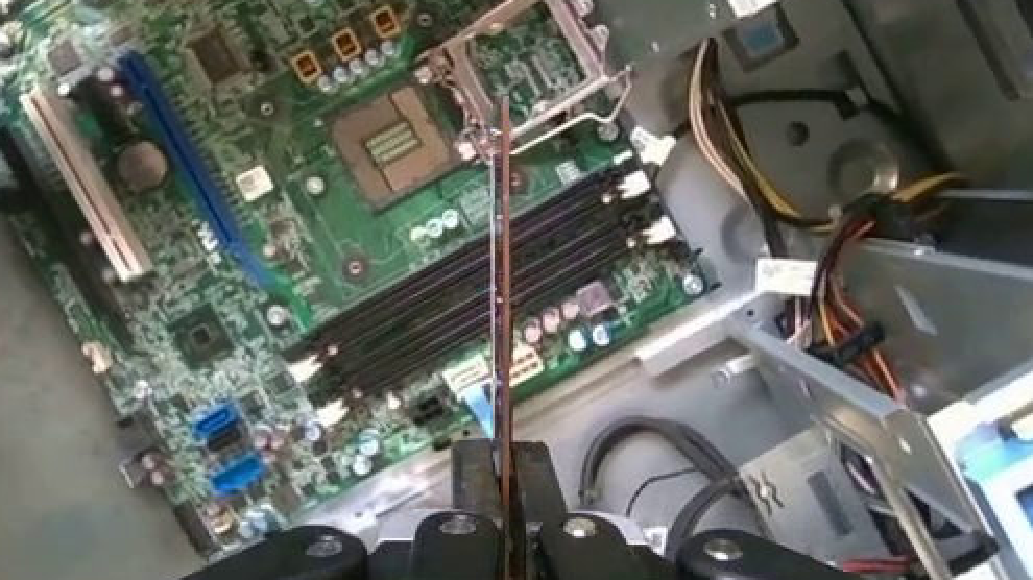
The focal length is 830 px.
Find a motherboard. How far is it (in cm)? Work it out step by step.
Location: (230, 147)
Endpoints: (65, 310), (604, 40)
Size in pixels = sqrt((604 - 65)^2 + (310 - 40)^2) = 603 px
True size: about 24.9 cm
Distance from the camera = focal length * true size / size in pixels = 830 * 24.9 / 603 = 34.3 cm
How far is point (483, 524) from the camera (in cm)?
11.9
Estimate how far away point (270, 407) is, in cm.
34.9
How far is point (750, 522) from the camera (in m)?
0.350
